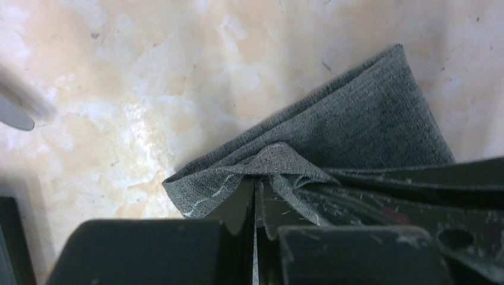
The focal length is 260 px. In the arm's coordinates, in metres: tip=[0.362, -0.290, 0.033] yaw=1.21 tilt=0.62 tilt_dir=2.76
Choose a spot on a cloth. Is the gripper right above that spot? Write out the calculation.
Cloth: pixel (361, 126)
Spot straight below the gripper: (255, 167)
Offset right in the image ≈ 0.058 m
Offset up in the image ≈ 0.029 m
Image right, in the arm's axes = (cos(yaw), sin(yaw)) = (cos(1.21), sin(1.21)) = (0.353, 0.936)
Image up, in the arm's axes = (-sin(yaw), cos(yaw)) = (-0.936, 0.353)
Move = offset right × image right + offset up × image up = 0.058 × (0.353, 0.936) + 0.029 × (-0.936, 0.353) = (-0.007, 0.065) m
New position = tip + move = (0.362, -0.290) + (-0.007, 0.065) = (0.355, -0.225) m
Distance to move = √((-0.007)² + 0.065²) = 0.065 m
Lined up (within 0.02 m)? 0.065 ≥ 0.02, so no
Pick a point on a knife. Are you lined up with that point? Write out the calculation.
Knife: pixel (15, 118)
Spot straight below the gripper: (255, 167)
Offset right in the image ≈ -0.136 m
Offset up in the image ≈ 0.034 m
Image right, in the arm's axes = (cos(yaw), sin(yaw)) = (cos(1.21), sin(1.21)) = (0.353, 0.936)
Image up, in the arm's axes = (-sin(yaw), cos(yaw)) = (-0.936, 0.353)
Move = offset right × image right + offset up × image up = -0.136 × (0.353, 0.936) + 0.034 × (-0.936, 0.353) = (-0.080, -0.115) m
New position = tip + move = (0.362, -0.290) + (-0.080, -0.115) = (0.282, -0.405) m
Distance to move = √((-0.080)² + (-0.115)²) = 0.140 m
Lined up (within 0.02 m)? 0.140 ≥ 0.02, so no
